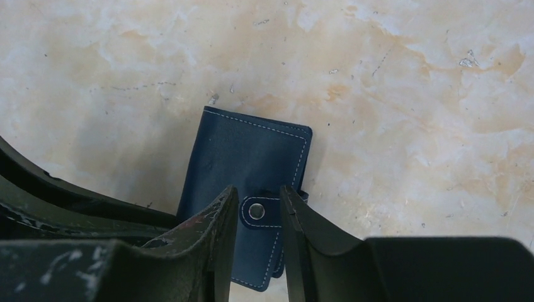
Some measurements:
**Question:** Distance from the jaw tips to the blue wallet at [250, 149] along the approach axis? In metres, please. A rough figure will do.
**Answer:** ~0.04 metres

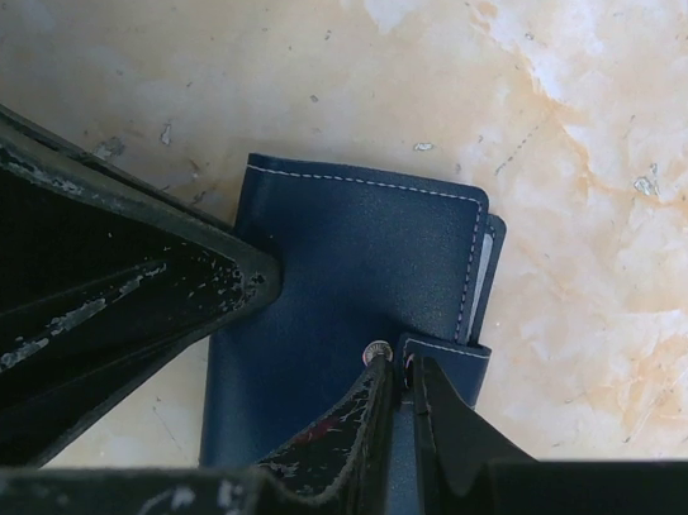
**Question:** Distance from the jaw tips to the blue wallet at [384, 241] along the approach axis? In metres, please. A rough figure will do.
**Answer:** ~0.03 metres

